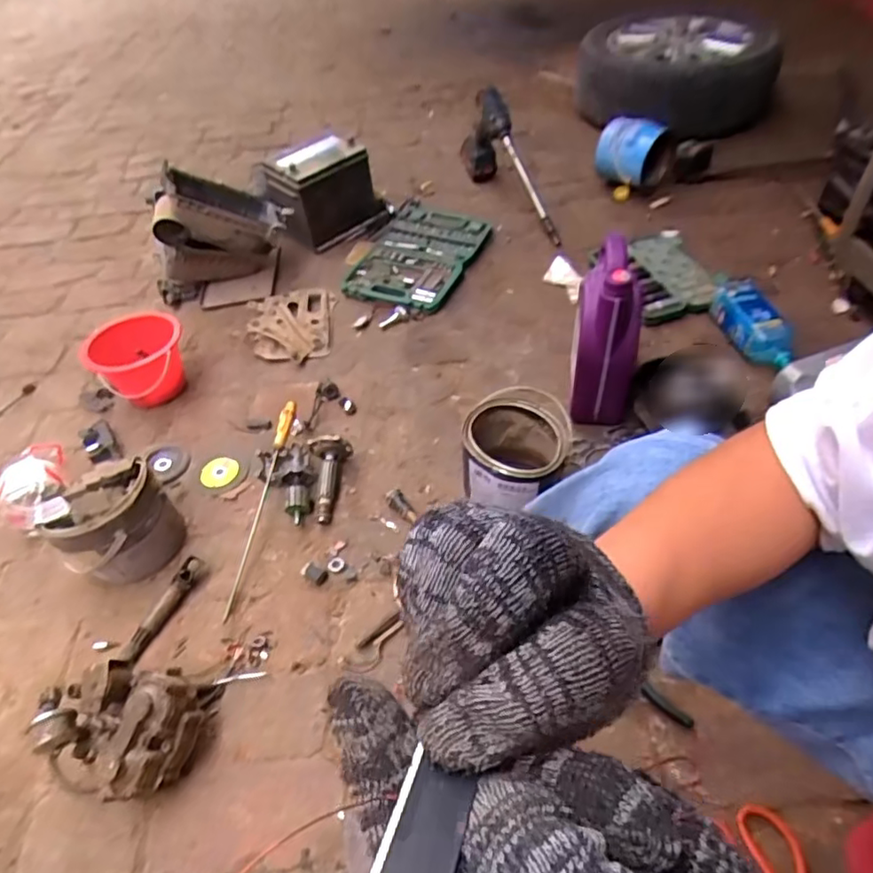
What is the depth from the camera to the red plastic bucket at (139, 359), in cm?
116.8
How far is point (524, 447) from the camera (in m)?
0.879
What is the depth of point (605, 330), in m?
0.967
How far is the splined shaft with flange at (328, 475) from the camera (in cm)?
101.8
